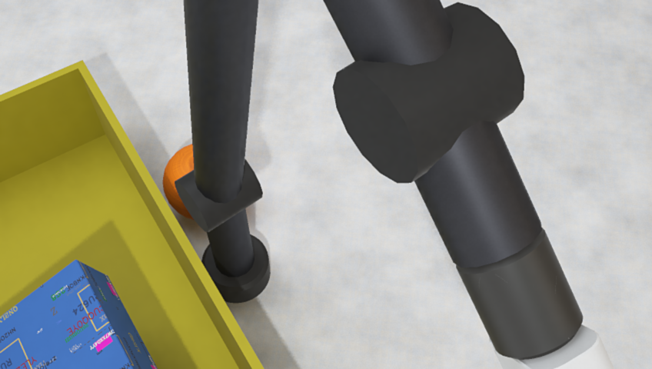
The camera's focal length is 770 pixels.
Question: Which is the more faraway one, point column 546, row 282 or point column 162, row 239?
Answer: point column 162, row 239

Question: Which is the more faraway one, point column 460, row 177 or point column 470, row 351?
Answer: point column 470, row 351

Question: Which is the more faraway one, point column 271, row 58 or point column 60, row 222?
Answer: point column 271, row 58

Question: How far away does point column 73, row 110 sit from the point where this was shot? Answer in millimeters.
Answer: 845 mm

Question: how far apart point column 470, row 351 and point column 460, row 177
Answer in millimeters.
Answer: 503 mm

